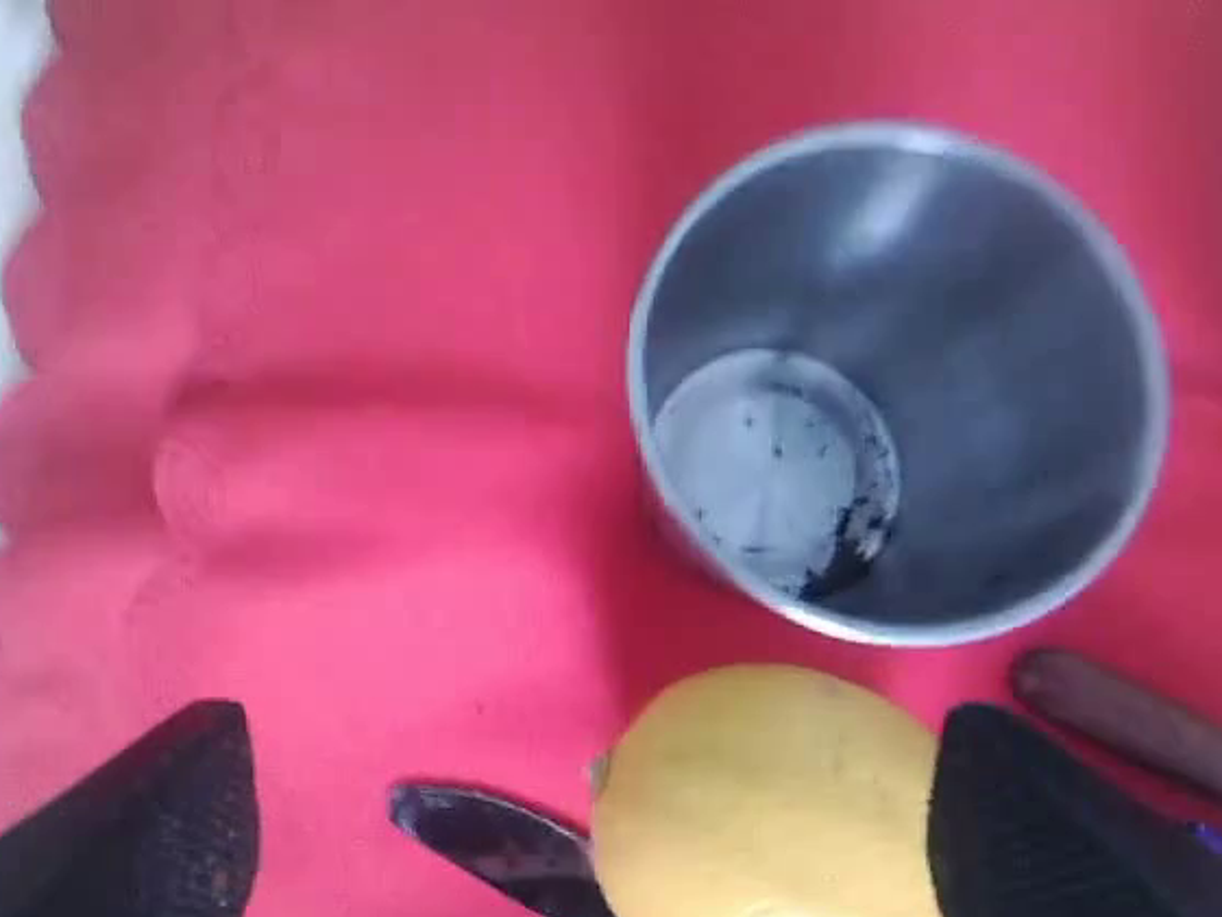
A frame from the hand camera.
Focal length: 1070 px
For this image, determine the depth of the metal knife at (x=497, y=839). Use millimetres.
209 millimetres

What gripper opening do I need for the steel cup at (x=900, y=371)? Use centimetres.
7.7 centimetres

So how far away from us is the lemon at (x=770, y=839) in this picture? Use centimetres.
16.5 centimetres

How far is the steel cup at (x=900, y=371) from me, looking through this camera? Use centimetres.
21.7 centimetres

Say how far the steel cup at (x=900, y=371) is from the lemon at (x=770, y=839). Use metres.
0.099 metres

